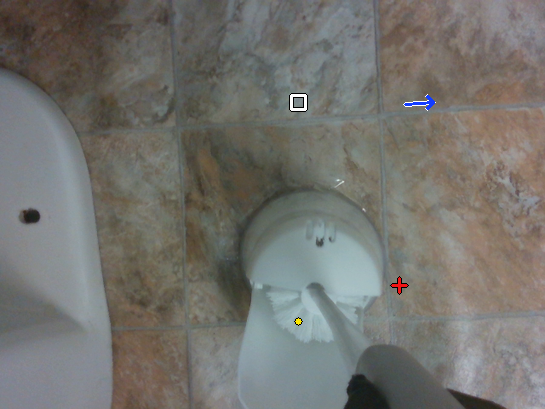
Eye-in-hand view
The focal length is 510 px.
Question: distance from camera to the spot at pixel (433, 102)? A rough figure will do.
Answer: 19 inches

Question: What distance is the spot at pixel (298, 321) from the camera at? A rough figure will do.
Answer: 16 inches

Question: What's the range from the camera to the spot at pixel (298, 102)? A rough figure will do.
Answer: 20 inches

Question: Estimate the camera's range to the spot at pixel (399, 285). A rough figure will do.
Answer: 19 inches

